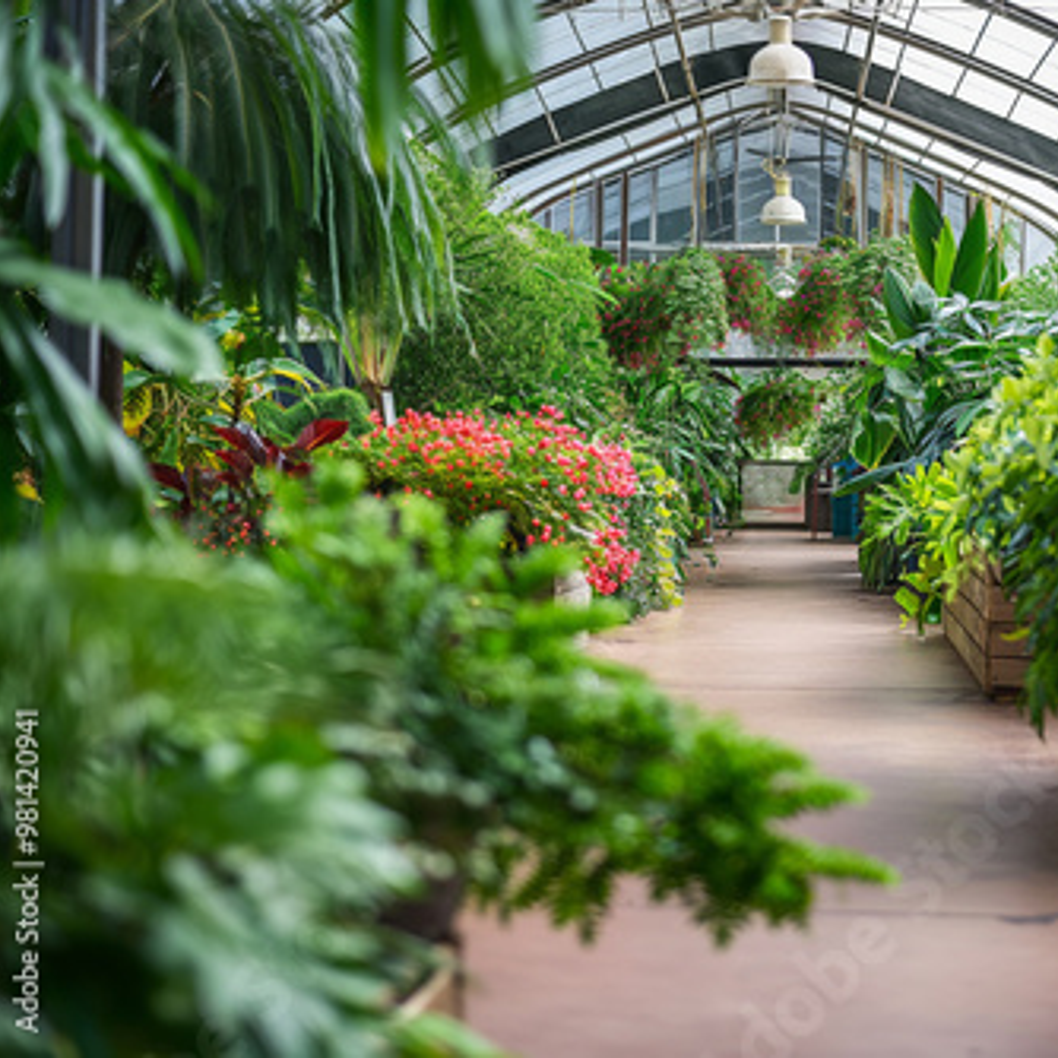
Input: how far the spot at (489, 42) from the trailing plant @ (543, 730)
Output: ~111.1 centimetres
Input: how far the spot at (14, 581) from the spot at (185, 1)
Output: ~277.9 centimetres
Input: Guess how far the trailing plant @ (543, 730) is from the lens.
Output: ~362.2 centimetres
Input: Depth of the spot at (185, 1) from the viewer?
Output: ~543.1 centimetres
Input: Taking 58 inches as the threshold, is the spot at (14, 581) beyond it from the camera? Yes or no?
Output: yes
